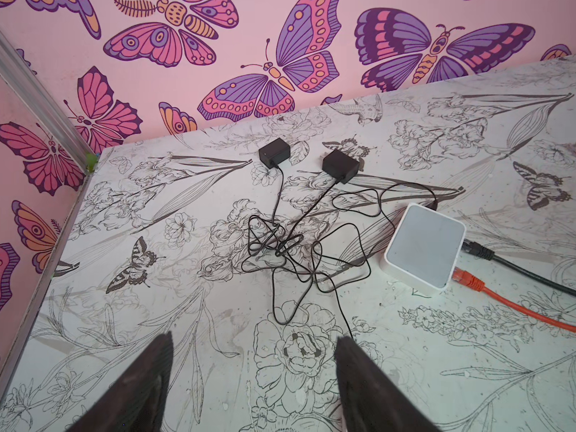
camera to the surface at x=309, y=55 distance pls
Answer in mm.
492 millimetres
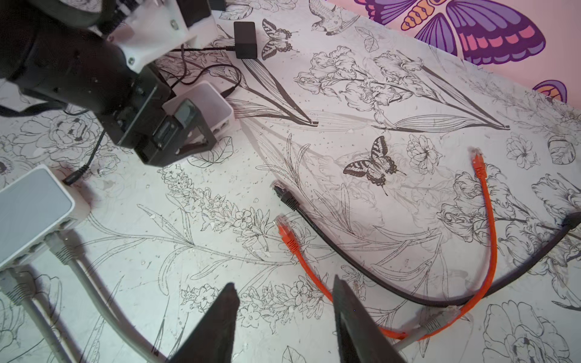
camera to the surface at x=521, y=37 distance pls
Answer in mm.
353 millimetres
